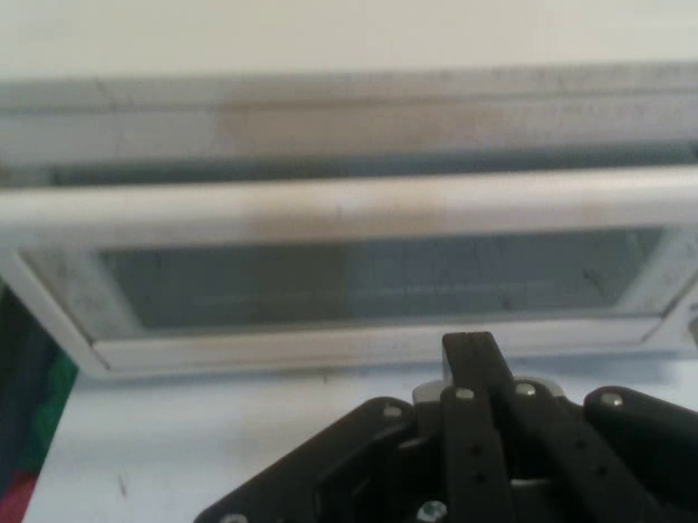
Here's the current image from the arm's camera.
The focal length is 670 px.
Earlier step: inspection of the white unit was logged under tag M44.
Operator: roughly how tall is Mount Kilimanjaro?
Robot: About 5,895 m
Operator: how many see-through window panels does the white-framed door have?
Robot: Just one
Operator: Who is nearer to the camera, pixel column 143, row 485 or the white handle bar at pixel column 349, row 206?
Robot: white handle bar at pixel column 349, row 206
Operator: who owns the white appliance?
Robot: Can't tell from the photo
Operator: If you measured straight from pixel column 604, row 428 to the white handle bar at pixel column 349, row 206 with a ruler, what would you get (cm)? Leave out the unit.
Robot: 14.3
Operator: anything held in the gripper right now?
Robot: Nothing that I can see
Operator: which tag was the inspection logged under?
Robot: The inspection was logged under tag M44.
